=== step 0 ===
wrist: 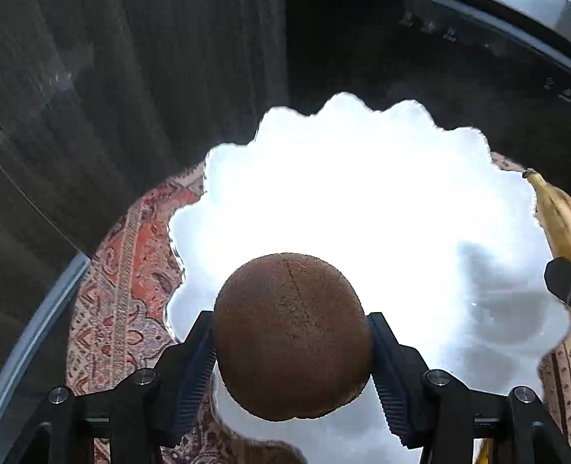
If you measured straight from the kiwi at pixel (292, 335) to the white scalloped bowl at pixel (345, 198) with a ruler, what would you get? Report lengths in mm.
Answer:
Approximately 187 mm.
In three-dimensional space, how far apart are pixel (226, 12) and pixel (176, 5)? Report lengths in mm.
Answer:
Approximately 89 mm.
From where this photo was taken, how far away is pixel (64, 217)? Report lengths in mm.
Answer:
Approximately 277 mm.
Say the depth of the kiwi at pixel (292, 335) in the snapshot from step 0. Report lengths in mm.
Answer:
Approximately 87 mm.
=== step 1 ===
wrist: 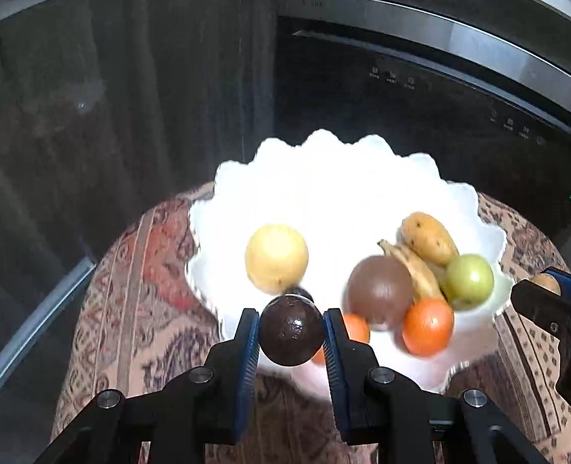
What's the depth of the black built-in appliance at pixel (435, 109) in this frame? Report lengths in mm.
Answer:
Approximately 398 mm.
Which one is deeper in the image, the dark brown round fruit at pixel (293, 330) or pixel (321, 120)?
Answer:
Pixel (321, 120).
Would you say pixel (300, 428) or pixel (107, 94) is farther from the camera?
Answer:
Pixel (107, 94).
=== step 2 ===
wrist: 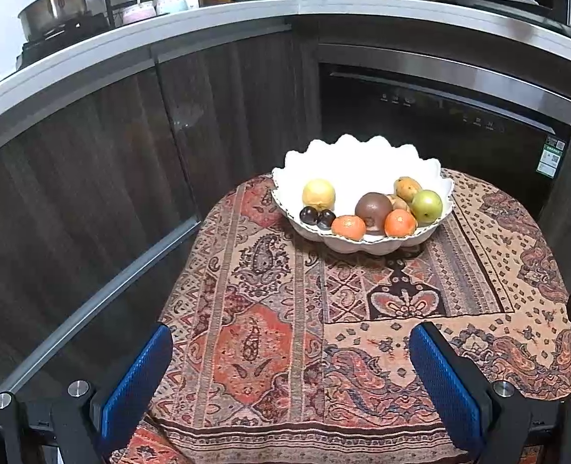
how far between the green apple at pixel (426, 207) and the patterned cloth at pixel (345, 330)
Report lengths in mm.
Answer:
Approximately 211 mm.
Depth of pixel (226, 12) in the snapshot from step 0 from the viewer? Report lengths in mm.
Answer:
Approximately 332 mm.
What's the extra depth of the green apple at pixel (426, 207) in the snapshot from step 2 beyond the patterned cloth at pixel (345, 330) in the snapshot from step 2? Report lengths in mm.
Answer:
Approximately 66 mm.
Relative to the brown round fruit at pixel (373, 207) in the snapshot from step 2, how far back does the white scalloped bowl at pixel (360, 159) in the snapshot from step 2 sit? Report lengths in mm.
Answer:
Approximately 127 mm.
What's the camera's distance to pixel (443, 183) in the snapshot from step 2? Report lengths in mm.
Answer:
Approximately 446 mm.
